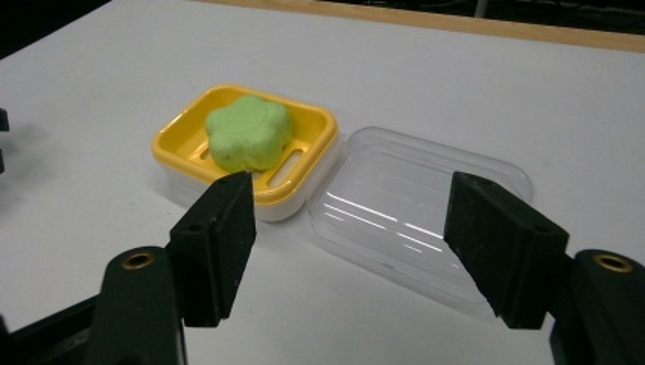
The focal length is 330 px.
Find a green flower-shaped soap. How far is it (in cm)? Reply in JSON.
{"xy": [250, 125], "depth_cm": 23.5}
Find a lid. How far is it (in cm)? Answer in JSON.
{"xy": [378, 204], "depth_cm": 23.4}
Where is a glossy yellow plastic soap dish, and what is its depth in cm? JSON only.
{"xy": [283, 184], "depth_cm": 21.0}
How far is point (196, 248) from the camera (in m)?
0.068
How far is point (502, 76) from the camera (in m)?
0.308
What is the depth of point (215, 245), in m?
0.071
